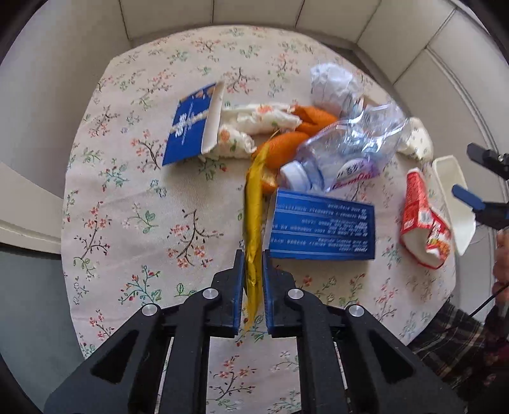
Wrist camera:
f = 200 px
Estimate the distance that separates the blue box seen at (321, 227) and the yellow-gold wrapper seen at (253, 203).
2.3 inches
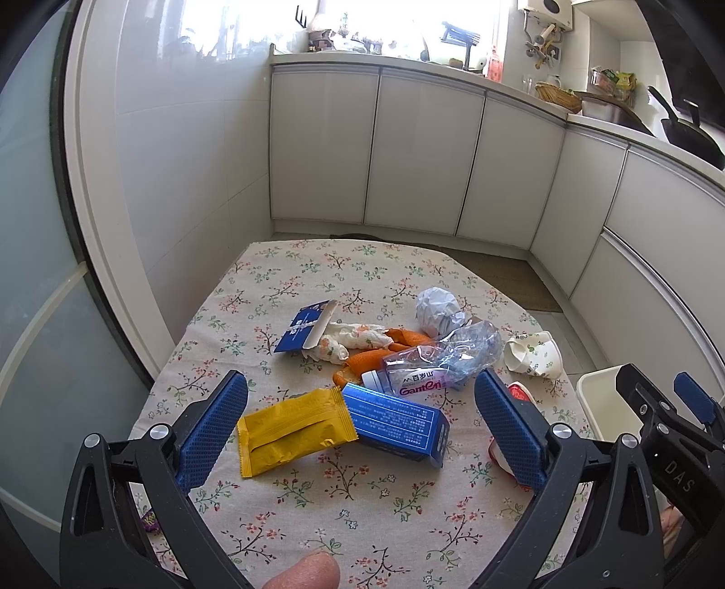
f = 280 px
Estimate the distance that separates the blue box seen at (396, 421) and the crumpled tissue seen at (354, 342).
5.3 inches
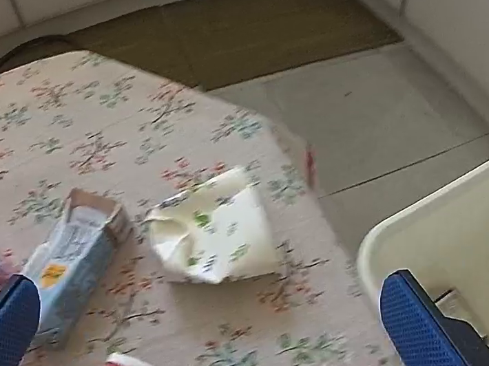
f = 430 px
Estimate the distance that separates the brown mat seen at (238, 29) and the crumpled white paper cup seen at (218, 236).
30.5 inches
